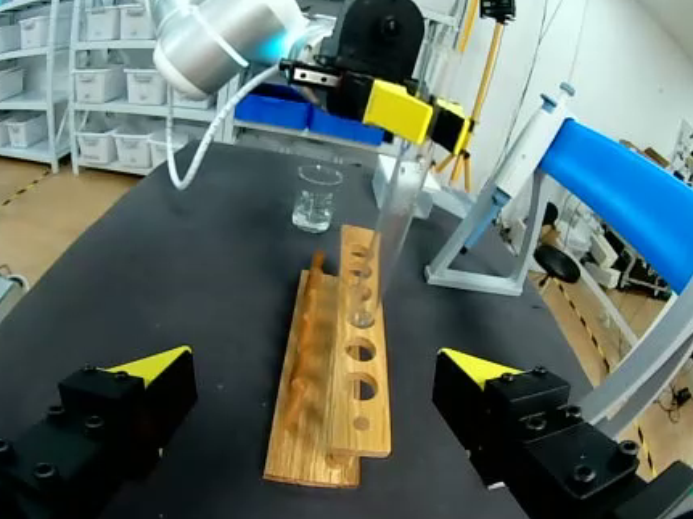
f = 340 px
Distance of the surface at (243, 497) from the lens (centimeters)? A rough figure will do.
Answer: 19 centimeters
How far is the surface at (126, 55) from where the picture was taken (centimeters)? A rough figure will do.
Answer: 178 centimeters
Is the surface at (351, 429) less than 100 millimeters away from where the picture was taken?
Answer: No
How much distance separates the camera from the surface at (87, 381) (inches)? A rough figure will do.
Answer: 2 inches
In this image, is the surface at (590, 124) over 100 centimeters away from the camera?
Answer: Yes
